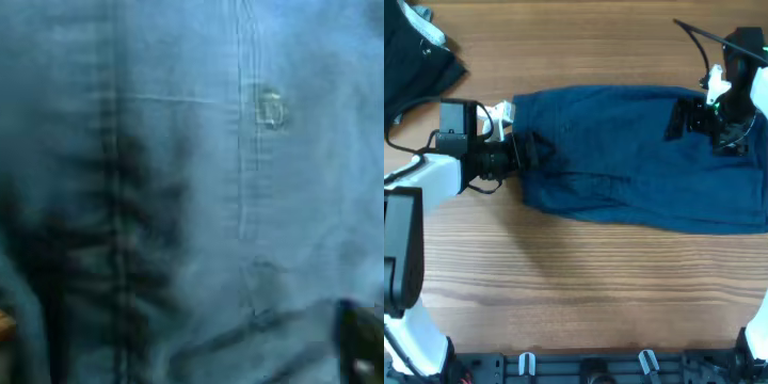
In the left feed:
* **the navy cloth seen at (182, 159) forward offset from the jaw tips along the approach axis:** 4 centimeters
